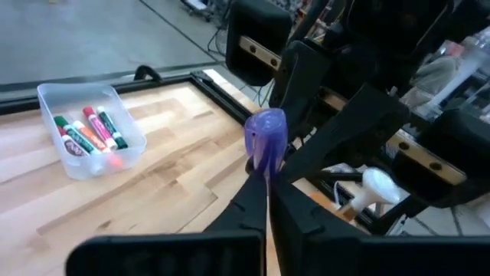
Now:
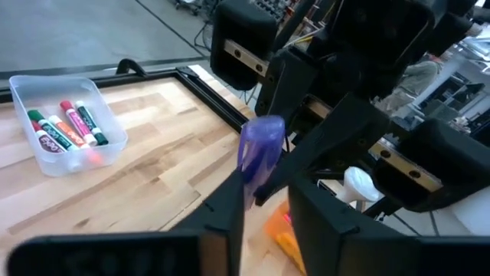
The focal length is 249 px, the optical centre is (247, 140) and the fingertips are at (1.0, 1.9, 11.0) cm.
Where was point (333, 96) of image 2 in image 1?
[349, 88]
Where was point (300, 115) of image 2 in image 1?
[315, 108]
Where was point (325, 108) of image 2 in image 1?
[341, 101]
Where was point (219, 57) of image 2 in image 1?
[234, 53]
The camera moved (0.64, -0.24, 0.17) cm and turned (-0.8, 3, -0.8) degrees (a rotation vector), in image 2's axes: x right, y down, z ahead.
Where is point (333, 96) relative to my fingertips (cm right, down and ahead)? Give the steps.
Same point in image 1: (349, 88)
Lens distortion: small
Without the rotation = (349, 88) rotated by (0.8, -3, 0.8) degrees = (335, 87)
Shift in y = 87 - 96 = -9 px, too small to triangulate
Depth by eye ≈ 16.4 cm
Right of the camera = (x - centre x) · depth / focal length = (333 - 247) · 16.4 / 249 = 5.7 cm
Down from the camera = (y - centre y) · depth / focal length = (96 - 140) · 16.4 / 249 = -2.9 cm
Offset = (right, down, depth) - fingertips = (5.7, -2.9, 16.4) - (1.0, 1.9, 11.0) = (4.7, -4.8, 5.4) cm
Between the fingers? no
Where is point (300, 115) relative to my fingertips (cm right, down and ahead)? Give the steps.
Same point in image 1: (315, 108)
Lens distortion: small
Without the rotation = (315, 108) rotated by (0.8, -3, 0.8) degrees = (302, 106)
Shift in y = 106 - 115 = -9 px, too small to triangulate
Depth by eye ≈ 18.2 cm
Right of the camera = (x - centre x) · depth / focal length = (300 - 247) · 18.2 / 249 = 3.9 cm
Down from the camera = (y - centre y) · depth / focal length = (115 - 140) · 18.2 / 249 = -1.8 cm
Offset = (right, down, depth) - fingertips = (3.9, -1.8, 18.2) - (1.0, 1.9, 11.0) = (2.9, -3.7, 7.2) cm
Between the fingers? no
